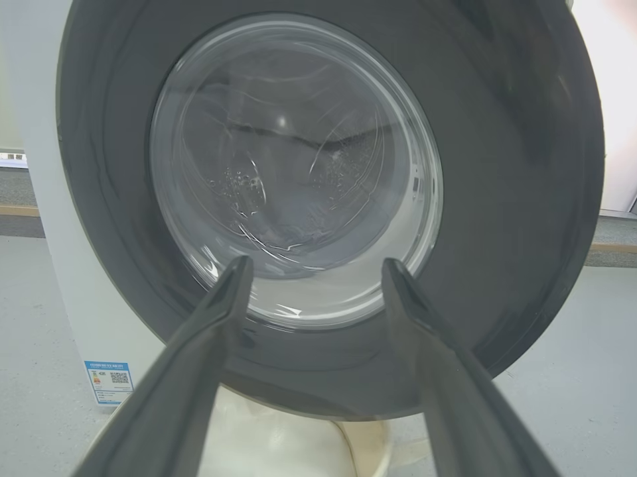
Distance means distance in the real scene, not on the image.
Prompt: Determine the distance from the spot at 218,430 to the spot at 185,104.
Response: Roughly 459 mm.

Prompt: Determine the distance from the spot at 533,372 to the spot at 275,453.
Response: Roughly 661 mm.

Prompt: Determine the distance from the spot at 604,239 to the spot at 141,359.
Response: Roughly 1717 mm.

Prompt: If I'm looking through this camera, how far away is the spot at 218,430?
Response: Its depth is about 496 mm.

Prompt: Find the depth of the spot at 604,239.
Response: 1343 mm or so.

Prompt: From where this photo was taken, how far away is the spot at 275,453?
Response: Close to 491 mm.

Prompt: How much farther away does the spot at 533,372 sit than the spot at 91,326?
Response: The spot at 533,372 is 293 mm farther back.

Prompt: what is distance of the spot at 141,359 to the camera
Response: The spot at 141,359 sits about 535 mm away.

